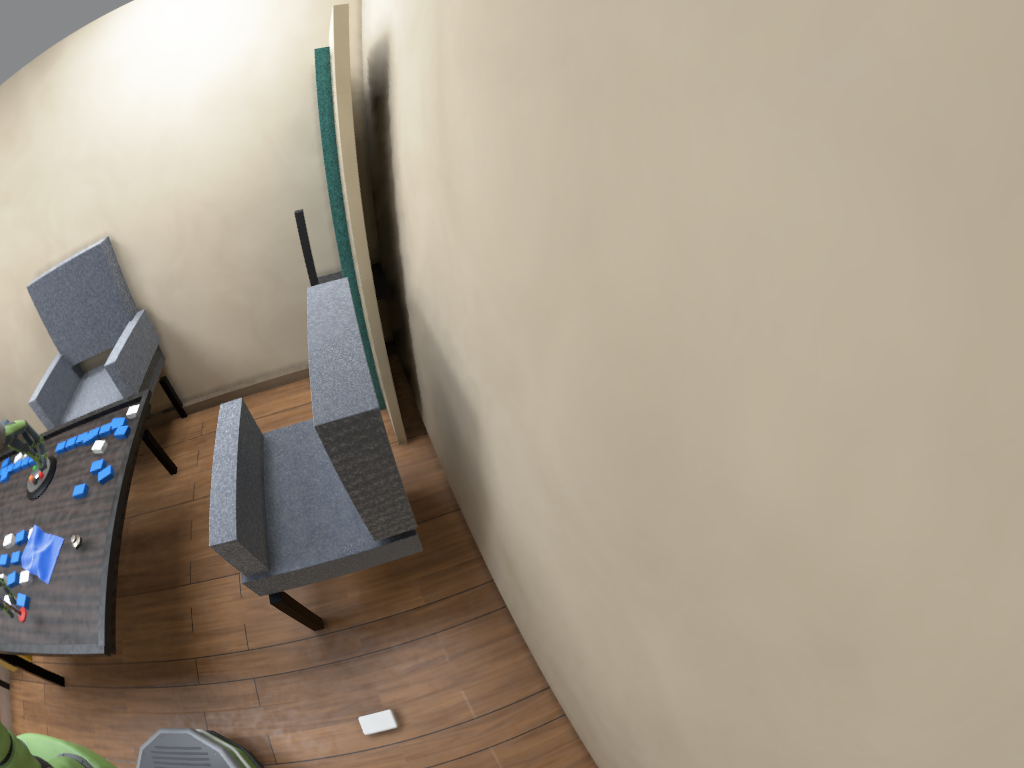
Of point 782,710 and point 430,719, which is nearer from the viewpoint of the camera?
point 782,710

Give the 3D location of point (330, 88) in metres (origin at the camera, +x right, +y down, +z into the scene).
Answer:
(-0.689, -1.122, 1.071)

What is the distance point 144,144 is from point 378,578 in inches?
96.90

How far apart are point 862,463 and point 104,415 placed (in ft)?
7.54

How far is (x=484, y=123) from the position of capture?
469 millimetres

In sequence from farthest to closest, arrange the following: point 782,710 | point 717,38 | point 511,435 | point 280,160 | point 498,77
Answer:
point 280,160 > point 511,435 > point 498,77 > point 782,710 > point 717,38

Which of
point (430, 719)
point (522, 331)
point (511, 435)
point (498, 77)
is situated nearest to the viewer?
point (498, 77)

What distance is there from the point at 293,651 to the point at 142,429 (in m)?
1.13

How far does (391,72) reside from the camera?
89.8 centimetres

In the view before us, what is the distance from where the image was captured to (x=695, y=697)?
0.34 m

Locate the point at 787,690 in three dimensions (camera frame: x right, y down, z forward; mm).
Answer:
(247, 274, 209)

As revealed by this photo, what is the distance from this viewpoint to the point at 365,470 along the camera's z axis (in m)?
0.84

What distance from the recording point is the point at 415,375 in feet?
6.29

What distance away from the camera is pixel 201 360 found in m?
1.97

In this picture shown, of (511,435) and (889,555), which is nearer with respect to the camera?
(889,555)

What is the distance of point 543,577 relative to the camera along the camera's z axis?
807mm

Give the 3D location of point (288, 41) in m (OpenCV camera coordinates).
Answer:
(-1.088, -1.667, 1.149)

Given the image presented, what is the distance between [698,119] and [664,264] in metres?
0.11

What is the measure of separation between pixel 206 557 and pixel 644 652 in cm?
202.4

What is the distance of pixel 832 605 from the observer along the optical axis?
0.18 metres

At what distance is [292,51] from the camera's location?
3.925 ft

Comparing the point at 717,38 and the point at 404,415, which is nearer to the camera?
the point at 717,38

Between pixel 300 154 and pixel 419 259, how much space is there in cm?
126.3
